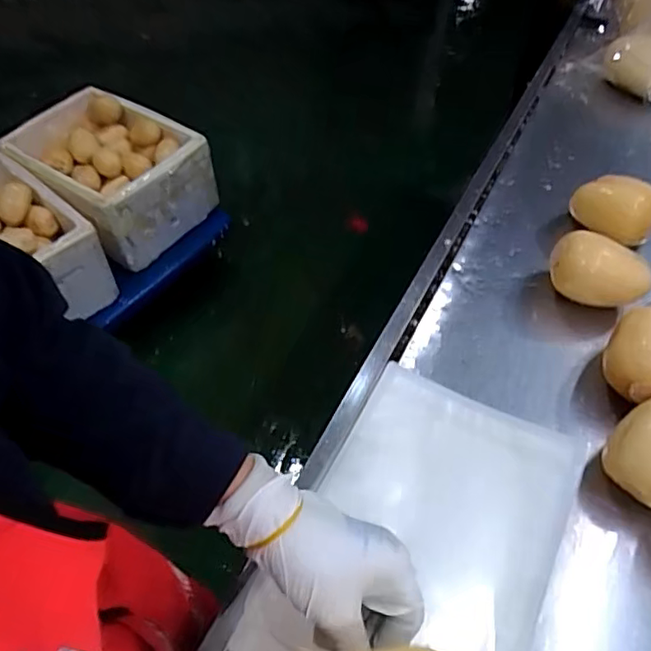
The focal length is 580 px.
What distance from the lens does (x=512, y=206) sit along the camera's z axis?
2.634 ft

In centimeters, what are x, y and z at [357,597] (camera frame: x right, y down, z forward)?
(1.9, 16.2, 35.2)

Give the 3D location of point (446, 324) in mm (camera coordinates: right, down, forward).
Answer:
(139, -1, 677)

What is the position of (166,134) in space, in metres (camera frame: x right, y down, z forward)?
(-0.448, -0.537, 1.615)

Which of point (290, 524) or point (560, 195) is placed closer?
point (290, 524)

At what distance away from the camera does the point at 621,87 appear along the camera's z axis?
0.959 metres

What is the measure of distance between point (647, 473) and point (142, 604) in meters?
0.434

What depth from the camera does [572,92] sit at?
99.1 centimetres

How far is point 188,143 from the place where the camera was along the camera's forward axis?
1.568 m

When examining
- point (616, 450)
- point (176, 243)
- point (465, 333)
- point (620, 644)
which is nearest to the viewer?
point (620, 644)

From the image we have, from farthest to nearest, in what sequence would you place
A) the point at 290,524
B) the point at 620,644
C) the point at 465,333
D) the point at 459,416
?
the point at 465,333, the point at 459,416, the point at 620,644, the point at 290,524

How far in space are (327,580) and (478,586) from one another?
0.645ft

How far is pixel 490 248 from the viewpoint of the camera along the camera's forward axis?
0.745m

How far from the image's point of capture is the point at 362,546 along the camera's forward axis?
359 millimetres

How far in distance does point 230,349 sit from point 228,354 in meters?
0.015

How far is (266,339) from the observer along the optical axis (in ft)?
5.469

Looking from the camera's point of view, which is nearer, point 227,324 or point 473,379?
point 473,379

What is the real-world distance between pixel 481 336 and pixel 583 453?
17.9 cm

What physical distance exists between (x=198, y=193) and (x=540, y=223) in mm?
1118

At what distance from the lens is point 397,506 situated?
1.739ft

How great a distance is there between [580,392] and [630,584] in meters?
0.194

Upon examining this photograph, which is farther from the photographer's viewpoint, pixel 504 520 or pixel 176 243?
pixel 176 243

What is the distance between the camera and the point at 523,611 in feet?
1.551
